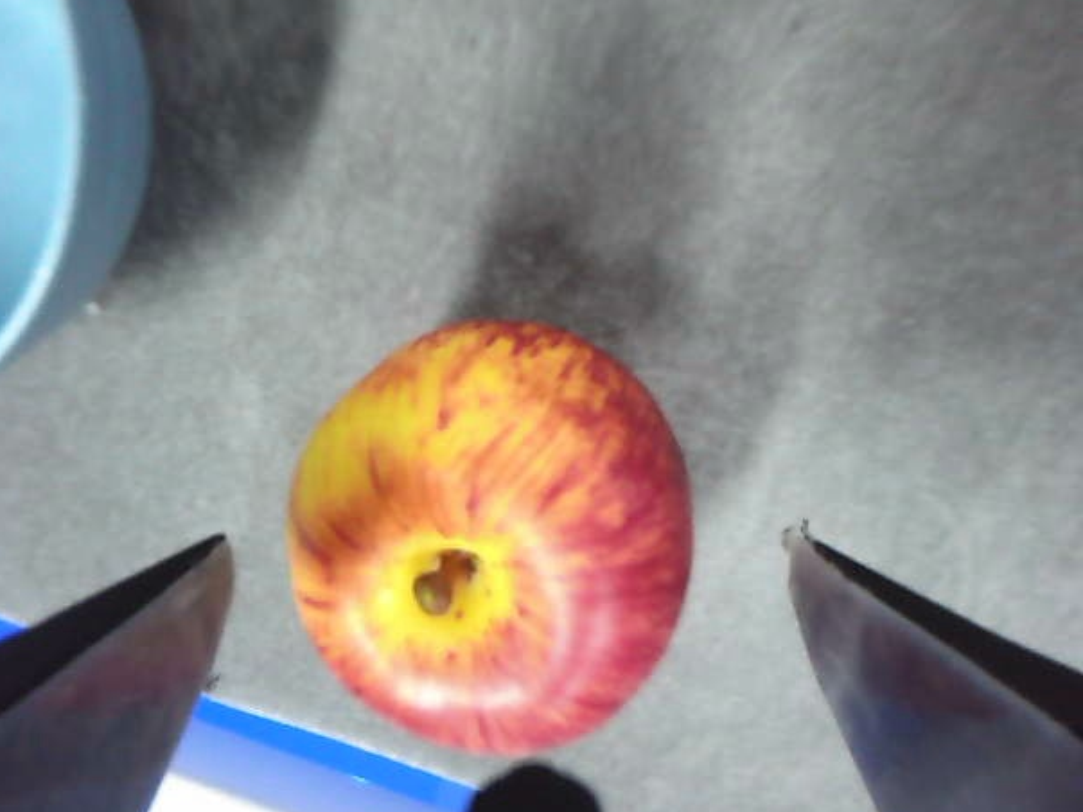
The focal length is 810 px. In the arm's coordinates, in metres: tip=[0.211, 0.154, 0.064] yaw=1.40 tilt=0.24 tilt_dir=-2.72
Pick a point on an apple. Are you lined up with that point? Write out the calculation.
Apple: at (491, 505)
Spot straight below the gripper: (521, 556)
Error right in the picture ≈ -0.003 m
Error up in the picture ≈ 0.013 m
Picture right, in the arm's axes = (cos(yaw), sin(yaw)) = (cos(1.40), sin(1.40)) = (0.170, 0.985)
Picture up, in the arm's axes = (-sin(yaw), cos(yaw)) = (-0.985, 0.170)
Move = error right * picture right + error up * picture up = -0.003 * (0.170, 0.985) + 0.013 * (-0.985, 0.170) = (-0.013, -0.001) m
Goal = tip + move = (0.211, 0.154) + (-0.013, -0.001) = (0.198, 0.153) m
Distance to move = sqrt((-0.013)^2 + (-0.001)^2) = 0.013 m
Lined up (within 0.02 m)? 0.013 < 0.02, so yes
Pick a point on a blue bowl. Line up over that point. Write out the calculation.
Blue bowl: at (44, 88)
Spot straight below the gripper: (521, 556)
Error right in the picture ≈ -0.120 m
Error up in the picture ≈ 0.085 m
Picture right, in the arm's axes = (cos(yaw), sin(yaw)) = (cos(1.40), sin(1.40)) = (0.170, 0.985)
Picture up, in the arm's axes = (-sin(yaw), cos(yaw)) = (-0.985, 0.170)
Move = error right * picture right + error up * picture up = -0.120 * (0.170, 0.985) + 0.085 * (-0.985, 0.170) = (-0.104, -0.104) m
Goal = tip + move = (0.211, 0.154) + (-0.104, -0.104) = (0.107, 0.050) m
Distance to move = sqrt((-0.104)^2 + (-0.104)^2) = 0.147 m
Lined up before the move (within 0.02 m)? 0.147 >= 0.02, so no
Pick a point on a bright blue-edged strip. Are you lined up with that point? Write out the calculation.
Bright blue-edged strip: at (419, 784)
Spot straight below the gripper: (521, 556)
Error right in the picture ≈ -0.034 m
Error up in the picture ≈ -0.090 m
Picture right, in the arm's axes = (cos(yaw), sin(yaw)) = (cos(1.40), sin(1.40)) = (0.170, 0.985)
Picture up, in the arm's axes = (-sin(yaw), cos(yaw)) = (-0.985, 0.170)
Move = error right * picture right + error up * picture up = -0.034 * (0.170, 0.985) + (-0.090) * (-0.985, 0.170) = (0.083, -0.049) m
Goal = tip + move = (0.211, 0.154) + (0.083, -0.049) = (0.294, 0.105) m
Distance to move = sqrt(0.083^2 + (-0.049)^2) = 0.096 m
Lined up (within 0.02 m)? 0.096 >= 0.02, so no
